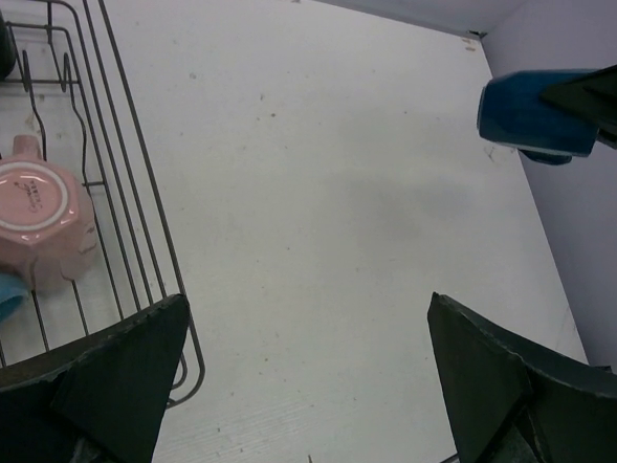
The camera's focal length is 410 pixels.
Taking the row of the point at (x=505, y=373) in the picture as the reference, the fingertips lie above it.
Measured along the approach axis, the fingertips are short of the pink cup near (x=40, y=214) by 11cm.
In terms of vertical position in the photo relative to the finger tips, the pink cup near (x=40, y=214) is further up.
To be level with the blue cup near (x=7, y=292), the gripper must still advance 8cm.
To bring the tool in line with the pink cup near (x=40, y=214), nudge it left.
